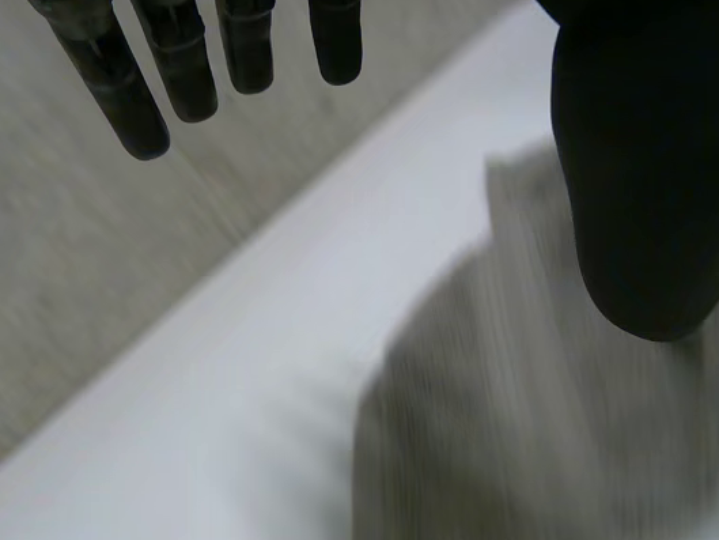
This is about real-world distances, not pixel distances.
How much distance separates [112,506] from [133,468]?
29mm

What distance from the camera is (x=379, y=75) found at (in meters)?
0.764

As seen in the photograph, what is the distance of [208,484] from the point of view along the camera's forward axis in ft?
1.038

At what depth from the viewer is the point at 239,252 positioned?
0.655 metres

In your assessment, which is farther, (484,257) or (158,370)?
(158,370)

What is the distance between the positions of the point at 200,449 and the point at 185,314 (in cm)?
25.8

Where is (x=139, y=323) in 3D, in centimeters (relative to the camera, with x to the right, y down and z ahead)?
(-25.3, 6.1, 60.7)

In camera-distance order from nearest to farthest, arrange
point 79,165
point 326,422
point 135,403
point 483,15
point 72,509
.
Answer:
point 326,422
point 72,509
point 135,403
point 79,165
point 483,15

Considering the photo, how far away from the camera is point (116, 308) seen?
0.591 metres

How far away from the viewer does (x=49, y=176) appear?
0.542 m

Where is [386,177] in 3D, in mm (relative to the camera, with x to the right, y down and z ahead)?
(28, -97, 559)

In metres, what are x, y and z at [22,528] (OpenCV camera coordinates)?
(-0.258, 0.198, 0.402)

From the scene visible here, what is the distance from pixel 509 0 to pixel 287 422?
2.792 feet

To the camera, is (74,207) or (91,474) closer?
(91,474)

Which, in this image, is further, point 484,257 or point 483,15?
point 483,15

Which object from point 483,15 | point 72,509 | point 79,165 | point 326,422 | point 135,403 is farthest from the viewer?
point 483,15

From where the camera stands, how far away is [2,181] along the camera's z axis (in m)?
0.519

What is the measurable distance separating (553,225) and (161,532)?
0.974ft

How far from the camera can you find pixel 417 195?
47.7 centimetres

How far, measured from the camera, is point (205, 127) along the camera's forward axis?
0.629 metres

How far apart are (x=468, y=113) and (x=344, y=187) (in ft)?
0.522

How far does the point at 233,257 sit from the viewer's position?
0.653 m

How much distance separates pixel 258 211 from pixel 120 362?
0.243 m
